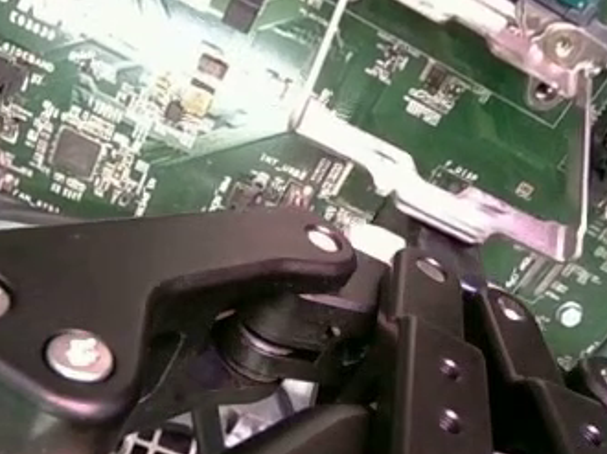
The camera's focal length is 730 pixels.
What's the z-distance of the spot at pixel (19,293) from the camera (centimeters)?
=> Approx. 7.7 cm.
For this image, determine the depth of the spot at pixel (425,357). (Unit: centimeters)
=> Approx. 9.2 cm.
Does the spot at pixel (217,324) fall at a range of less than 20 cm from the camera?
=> Yes.
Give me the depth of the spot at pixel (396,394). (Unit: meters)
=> Approx. 0.084 m.
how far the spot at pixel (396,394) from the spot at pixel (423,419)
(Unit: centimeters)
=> Approx. 0.5 cm.
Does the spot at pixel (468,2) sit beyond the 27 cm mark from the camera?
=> No.
